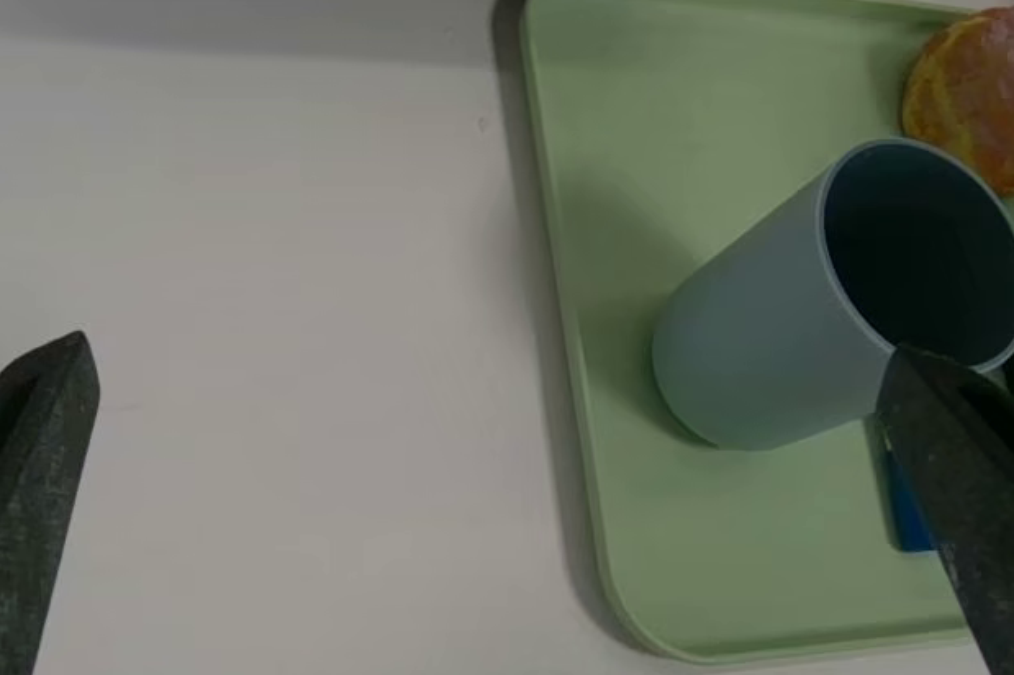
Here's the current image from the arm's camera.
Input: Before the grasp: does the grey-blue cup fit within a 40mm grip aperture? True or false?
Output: False
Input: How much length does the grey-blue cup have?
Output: 113mm
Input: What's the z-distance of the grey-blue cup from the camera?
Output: 341mm
